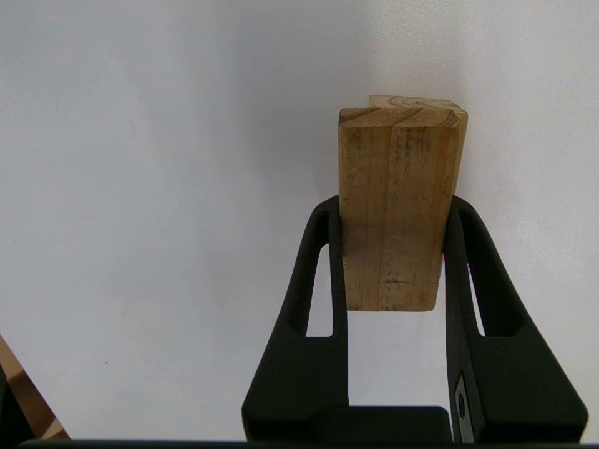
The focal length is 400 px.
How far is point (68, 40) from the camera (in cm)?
16.1
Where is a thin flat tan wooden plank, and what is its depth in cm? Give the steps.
Location: (394, 205)
Edges: (339, 203), (450, 203)
Apparent span = 450 − 339 = 111 px
Actual span ≈ 3.5 cm
Depth = focal length × actual span / apparent span = 400 × 3.5 / 111 = 12.6 cm
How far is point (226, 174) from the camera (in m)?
0.185
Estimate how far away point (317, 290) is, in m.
0.209
